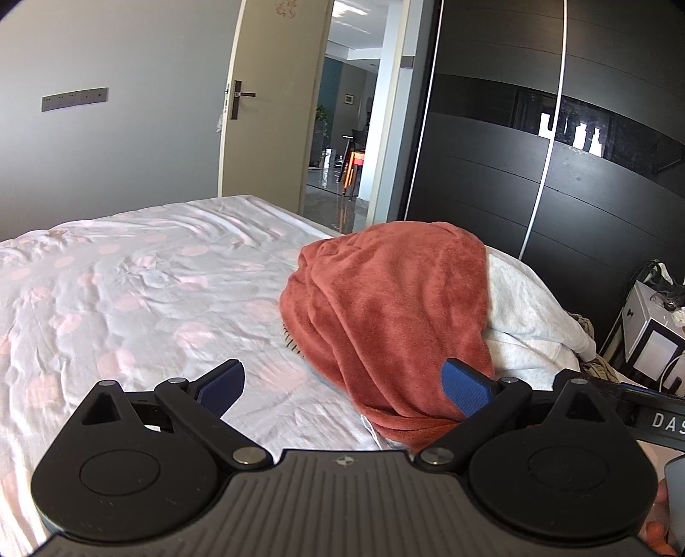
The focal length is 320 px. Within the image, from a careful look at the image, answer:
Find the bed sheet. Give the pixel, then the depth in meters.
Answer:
(129, 279), 0.603 meters

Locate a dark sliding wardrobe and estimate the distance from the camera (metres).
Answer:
[557,172], 1.297 metres

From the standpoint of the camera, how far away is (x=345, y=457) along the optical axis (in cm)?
6.0

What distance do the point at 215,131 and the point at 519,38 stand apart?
1913 mm

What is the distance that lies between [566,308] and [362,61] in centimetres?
430.0

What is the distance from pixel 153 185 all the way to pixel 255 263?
1.402 m

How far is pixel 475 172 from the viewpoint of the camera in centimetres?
163.5

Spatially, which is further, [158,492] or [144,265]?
[144,265]

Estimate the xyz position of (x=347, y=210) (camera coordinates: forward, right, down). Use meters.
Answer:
(3.578, 0.031, -0.875)

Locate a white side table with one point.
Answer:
(651, 330)

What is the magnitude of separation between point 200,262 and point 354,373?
525mm

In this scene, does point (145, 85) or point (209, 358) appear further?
point (145, 85)

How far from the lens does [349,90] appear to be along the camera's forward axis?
417.1cm

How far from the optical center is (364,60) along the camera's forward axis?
3816 millimetres

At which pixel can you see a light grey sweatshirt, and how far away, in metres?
[527, 309], 0.436 metres

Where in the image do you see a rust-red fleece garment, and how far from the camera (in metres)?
[385,309], 0.398 metres

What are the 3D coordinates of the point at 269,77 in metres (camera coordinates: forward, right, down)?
(1.793, -0.509, -1.420)

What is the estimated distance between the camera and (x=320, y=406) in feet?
1.368

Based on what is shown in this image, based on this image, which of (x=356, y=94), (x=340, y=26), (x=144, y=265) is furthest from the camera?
(x=356, y=94)

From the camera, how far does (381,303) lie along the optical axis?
0.403 meters

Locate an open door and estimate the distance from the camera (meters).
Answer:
(257, 107), 1.821 meters

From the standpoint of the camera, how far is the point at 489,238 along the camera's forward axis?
1.679 meters

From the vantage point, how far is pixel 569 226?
132.9 cm
